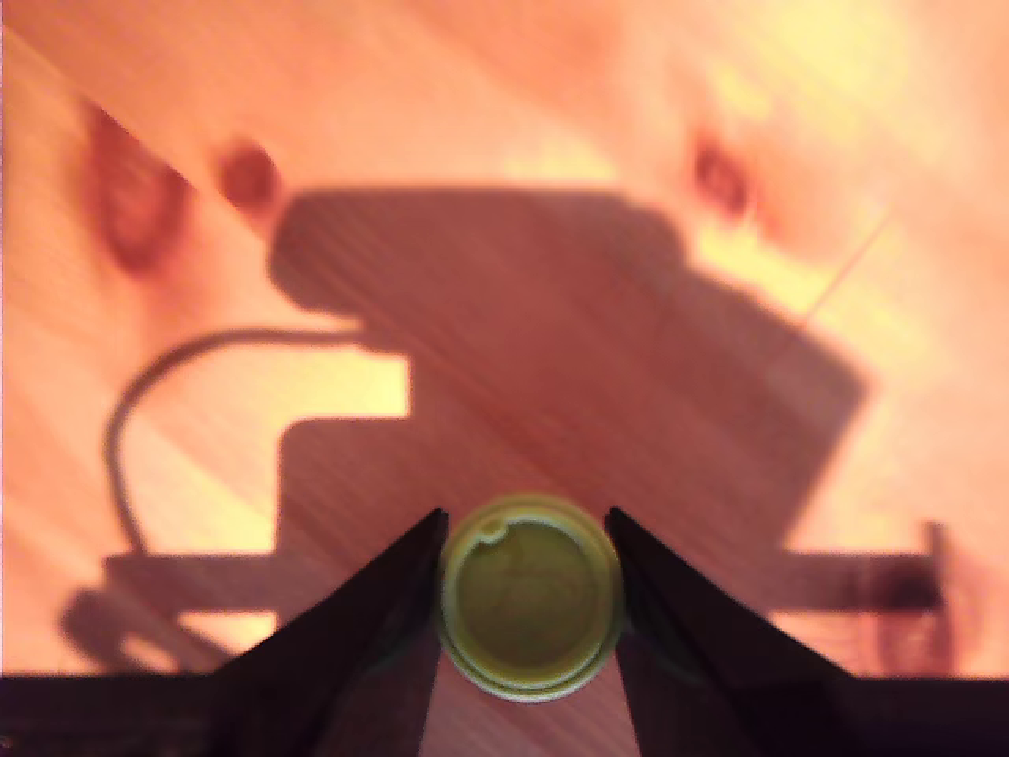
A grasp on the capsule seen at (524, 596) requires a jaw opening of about 1.1 inches.
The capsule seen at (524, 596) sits 4.4 inches from the camera.
